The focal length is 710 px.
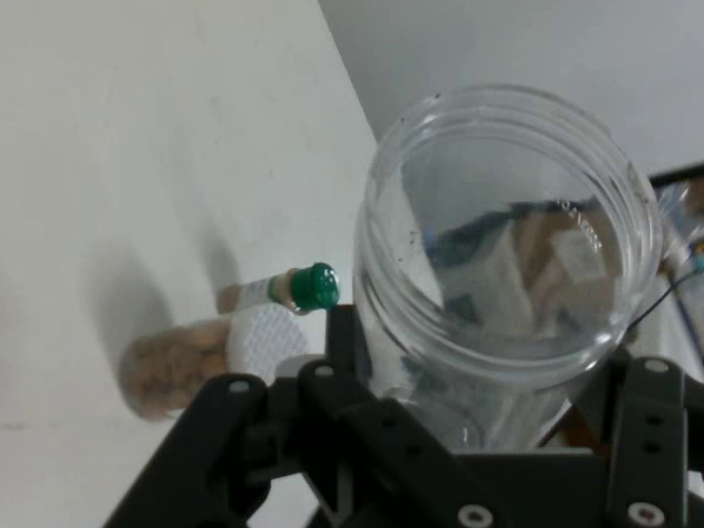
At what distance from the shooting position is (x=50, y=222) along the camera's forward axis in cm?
47.6

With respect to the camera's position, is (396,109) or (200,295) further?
(396,109)

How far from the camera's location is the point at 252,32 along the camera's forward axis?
71.1 cm

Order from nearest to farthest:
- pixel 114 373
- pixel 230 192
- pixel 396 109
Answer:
pixel 114 373, pixel 230 192, pixel 396 109

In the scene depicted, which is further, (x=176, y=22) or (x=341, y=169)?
(x=341, y=169)

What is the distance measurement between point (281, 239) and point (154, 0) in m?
0.235

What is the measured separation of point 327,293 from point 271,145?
217 millimetres

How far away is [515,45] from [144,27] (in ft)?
1.856

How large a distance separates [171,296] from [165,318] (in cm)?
1.8

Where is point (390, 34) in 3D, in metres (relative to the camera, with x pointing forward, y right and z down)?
(1.029, 0.055, -0.332)

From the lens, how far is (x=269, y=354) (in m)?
0.447

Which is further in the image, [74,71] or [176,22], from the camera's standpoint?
[176,22]

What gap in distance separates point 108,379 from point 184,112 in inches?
9.44

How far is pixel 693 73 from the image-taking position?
36.17 inches

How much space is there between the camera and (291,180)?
709mm

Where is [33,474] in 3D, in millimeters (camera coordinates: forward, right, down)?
(430, -191, 126)

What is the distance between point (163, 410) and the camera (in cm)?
48.5

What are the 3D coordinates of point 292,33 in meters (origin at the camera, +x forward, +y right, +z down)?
(0.769, -0.064, -0.250)

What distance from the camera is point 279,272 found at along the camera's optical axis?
2.172ft

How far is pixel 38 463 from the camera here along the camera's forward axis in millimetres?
434

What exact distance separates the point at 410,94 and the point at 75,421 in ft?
2.500

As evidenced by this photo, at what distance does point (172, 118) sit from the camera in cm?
59.2

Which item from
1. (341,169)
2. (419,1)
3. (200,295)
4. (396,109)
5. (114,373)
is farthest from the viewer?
(396,109)
